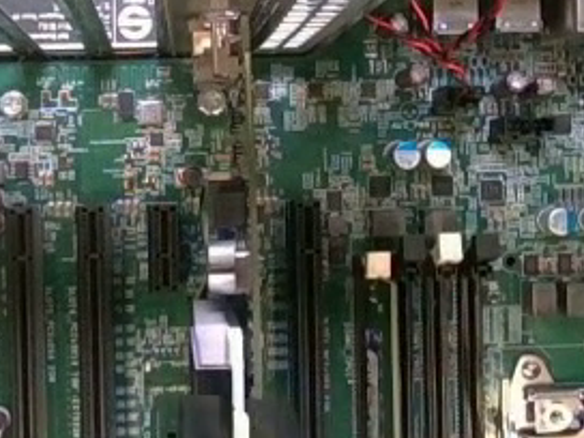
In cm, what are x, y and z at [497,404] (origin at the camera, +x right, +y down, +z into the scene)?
(5.9, 5.4, 26.3)

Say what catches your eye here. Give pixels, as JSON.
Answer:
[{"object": "card", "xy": [224, 265]}]

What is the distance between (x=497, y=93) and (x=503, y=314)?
2.56 inches

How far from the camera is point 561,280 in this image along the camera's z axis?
264 millimetres

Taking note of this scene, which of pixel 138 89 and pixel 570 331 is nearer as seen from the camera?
pixel 138 89

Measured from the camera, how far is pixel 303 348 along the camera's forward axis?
0.827 ft

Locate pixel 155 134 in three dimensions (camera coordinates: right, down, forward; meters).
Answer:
(-0.040, -0.025, 0.243)

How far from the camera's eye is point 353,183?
253 millimetres

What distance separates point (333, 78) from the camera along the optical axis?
9.85 inches

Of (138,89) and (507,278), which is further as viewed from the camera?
(507,278)

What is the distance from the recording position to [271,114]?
0.814 feet

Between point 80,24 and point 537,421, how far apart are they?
173mm

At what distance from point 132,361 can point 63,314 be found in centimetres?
2.4

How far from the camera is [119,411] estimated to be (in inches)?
9.69

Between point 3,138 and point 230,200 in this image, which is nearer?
point 230,200

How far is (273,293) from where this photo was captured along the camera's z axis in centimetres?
25.0

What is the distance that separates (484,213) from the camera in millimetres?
260
